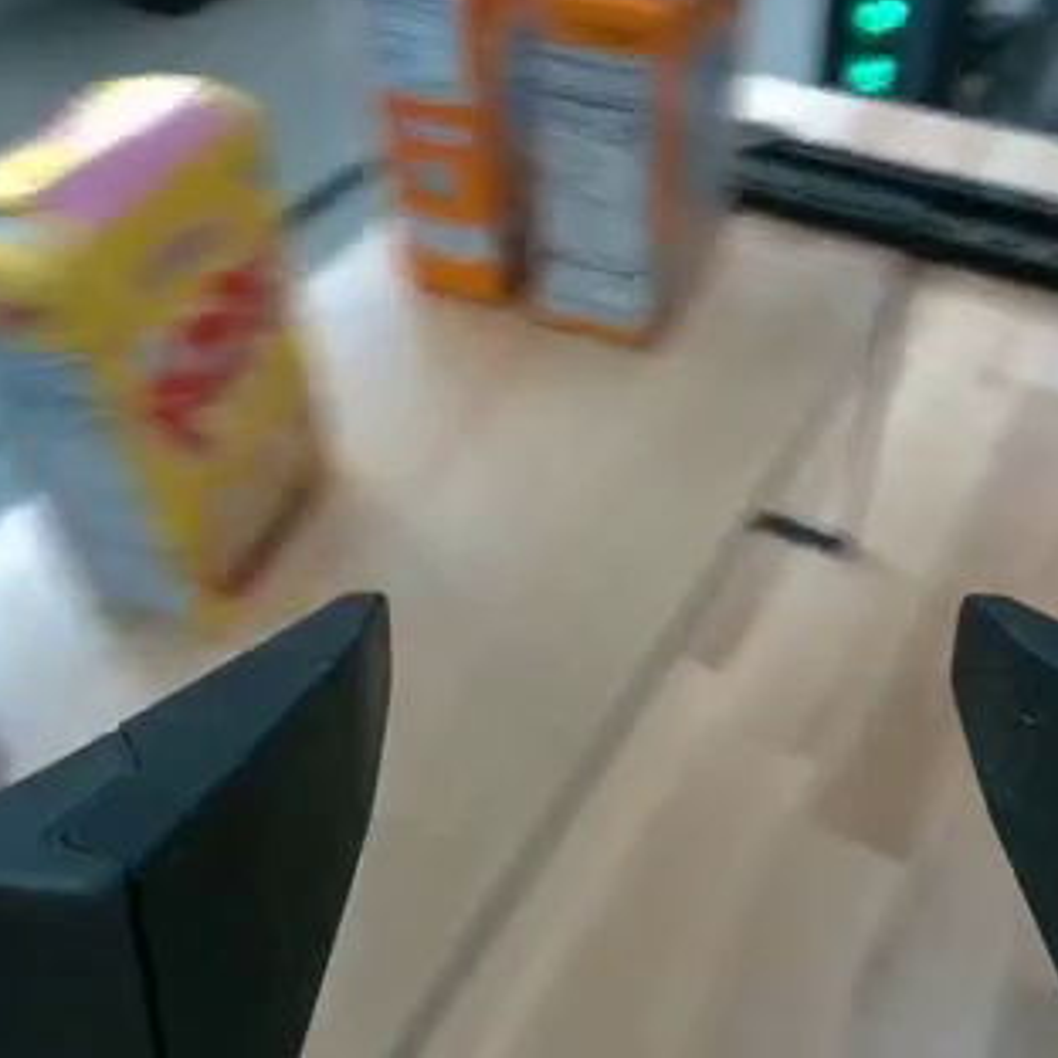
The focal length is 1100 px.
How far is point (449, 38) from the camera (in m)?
0.33
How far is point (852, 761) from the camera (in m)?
0.43
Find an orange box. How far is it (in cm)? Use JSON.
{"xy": [642, 1], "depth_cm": 29.8}
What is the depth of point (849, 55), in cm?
207.1
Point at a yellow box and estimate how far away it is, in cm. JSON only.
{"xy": [100, 256], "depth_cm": 22.4}
